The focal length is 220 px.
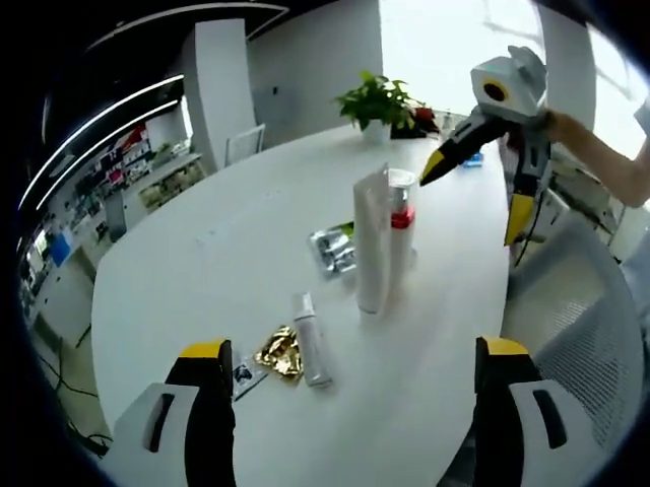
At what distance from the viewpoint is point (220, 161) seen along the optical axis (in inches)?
82.44

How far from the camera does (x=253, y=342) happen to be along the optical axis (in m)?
0.243

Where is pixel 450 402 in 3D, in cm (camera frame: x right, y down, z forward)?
(11.1, 16.3, 16.8)

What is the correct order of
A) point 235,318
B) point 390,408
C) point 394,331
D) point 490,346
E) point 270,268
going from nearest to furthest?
1. point 490,346
2. point 390,408
3. point 394,331
4. point 235,318
5. point 270,268

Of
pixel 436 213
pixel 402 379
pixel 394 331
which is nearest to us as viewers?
pixel 402 379

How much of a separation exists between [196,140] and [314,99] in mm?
1571

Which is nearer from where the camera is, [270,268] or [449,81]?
[270,268]

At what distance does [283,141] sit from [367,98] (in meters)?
2.376

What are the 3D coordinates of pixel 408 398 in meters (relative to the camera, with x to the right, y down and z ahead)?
(0.066, 0.156, 0.181)

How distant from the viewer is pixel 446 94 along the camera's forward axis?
5.133ft

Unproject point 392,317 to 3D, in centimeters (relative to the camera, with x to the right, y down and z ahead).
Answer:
(5.9, 8.6, 26.1)

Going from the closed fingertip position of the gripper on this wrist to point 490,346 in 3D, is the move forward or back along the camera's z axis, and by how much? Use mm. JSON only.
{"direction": "back", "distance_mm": 46}

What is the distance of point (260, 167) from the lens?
80.3 cm

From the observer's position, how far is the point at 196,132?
1842 mm

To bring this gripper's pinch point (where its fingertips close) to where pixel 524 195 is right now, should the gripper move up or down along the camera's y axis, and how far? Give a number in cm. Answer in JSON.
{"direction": "up", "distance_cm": 10.4}

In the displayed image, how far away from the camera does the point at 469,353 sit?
8.13 inches

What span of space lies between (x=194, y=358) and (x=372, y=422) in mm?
185

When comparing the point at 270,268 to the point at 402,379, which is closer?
the point at 402,379

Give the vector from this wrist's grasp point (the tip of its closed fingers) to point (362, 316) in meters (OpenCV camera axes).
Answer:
(0.023, 0.035, 0.143)

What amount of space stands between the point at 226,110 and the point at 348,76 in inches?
57.16

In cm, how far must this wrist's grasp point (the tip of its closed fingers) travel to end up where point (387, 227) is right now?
10.1

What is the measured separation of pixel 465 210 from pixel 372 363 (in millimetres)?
399

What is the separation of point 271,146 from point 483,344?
346.2 cm

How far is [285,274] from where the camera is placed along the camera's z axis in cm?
33.3

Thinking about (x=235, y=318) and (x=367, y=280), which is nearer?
(x=367, y=280)

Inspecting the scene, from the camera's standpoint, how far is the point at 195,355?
0.070m

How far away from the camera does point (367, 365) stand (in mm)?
216
